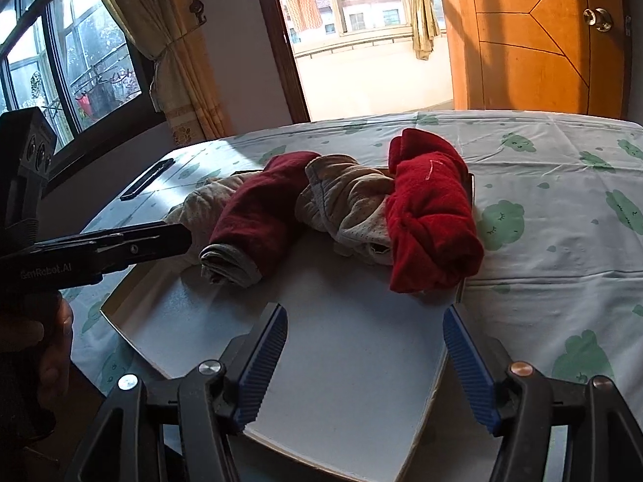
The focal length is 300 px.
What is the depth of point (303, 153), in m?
0.301
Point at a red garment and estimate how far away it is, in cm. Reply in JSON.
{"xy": [437, 247], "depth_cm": 16.2}
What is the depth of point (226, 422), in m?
0.062
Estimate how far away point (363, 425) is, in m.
0.147
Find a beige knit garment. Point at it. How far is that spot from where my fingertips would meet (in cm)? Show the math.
Where the fingertips would meet: pixel (364, 311), depth: about 12.9 cm
Beige knit garment: pixel (342, 201), depth: about 24.5 cm
Ahead = object depth - fingertip depth = 24.5 - 12.9 = 11.6 cm
Right of the fingertips: about -1.8 cm
Down from the fingertips: about -5.9 cm
Total distance = sqrt(ahead^2 + right^2 + down^2) = sqrt(11.6^2 + (-1.8)^2 + (-5.9)^2) = 13.1 cm
